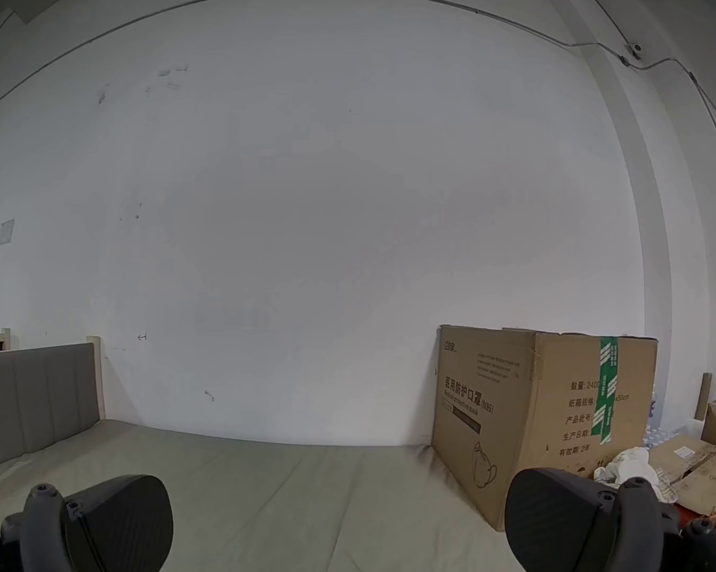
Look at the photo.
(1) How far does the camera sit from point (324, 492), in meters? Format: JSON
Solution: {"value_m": 0.702}
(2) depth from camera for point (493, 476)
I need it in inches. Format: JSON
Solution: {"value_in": 24.0}
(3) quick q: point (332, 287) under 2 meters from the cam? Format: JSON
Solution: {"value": true}
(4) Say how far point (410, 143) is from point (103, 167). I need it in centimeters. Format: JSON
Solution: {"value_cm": 155.0}
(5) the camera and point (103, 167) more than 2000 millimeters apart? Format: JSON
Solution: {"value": false}
